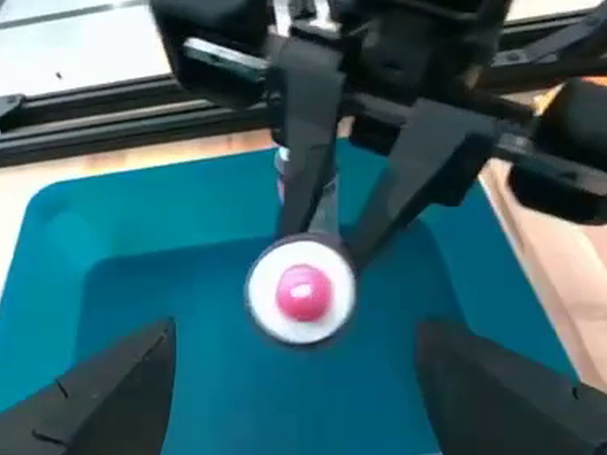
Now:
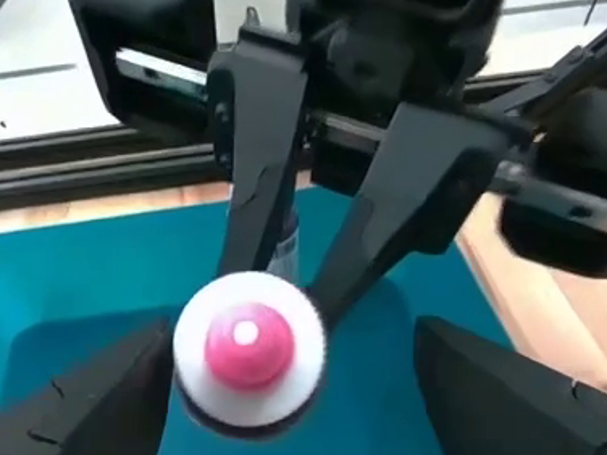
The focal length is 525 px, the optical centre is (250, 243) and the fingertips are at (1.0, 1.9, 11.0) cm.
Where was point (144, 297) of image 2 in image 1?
[201, 236]
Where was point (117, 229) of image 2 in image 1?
[175, 176]
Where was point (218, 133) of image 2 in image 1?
[272, 111]
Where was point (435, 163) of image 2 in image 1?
[443, 145]
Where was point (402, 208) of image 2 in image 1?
[418, 180]
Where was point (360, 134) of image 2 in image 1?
[390, 112]
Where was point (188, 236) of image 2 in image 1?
[238, 181]
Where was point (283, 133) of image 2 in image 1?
[326, 119]
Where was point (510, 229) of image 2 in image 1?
[516, 185]
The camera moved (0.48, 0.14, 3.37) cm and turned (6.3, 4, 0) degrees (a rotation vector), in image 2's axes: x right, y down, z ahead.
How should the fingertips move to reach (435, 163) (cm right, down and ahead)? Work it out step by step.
Same point in image 1: (443, 145)
Lens distortion: too large to triangulate
Estimated depth ≈ 13.2 cm
Right of the camera = (x - centre x) × depth / focal length = (435 - 250) × 13.2 / 525 = 4.7 cm
Down from the camera = (y - centre y) × depth / focal length = (163 - 243) × 13.2 / 525 = -2.0 cm
Offset = (right, down, depth) - fingertips = (4.7, -2.0, 13.2) - (1.0, 1.9, 11.0) = (3.7, -3.9, 2.2) cm
Between the fingers? no
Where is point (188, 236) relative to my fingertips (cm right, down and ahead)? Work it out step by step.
Same point in image 1: (238, 181)
Lens distortion: small, but the shift is too small to rely on once the turn is undone
Estimated depth ≈ 28.7 cm
Right of the camera = (x - centre x) × depth / focal length = (188 - 250) × 28.7 / 525 = -3.4 cm
Down from the camera = (y - centre y) × depth / focal length = (236 - 243) × 28.7 / 525 = -0.4 cm
Offset = (right, down, depth) - fingertips = (-3.4, -0.4, 28.7) - (1.0, 1.9, 11.0) = (-4.4, -2.3, 17.7) cm
Between the fingers? no
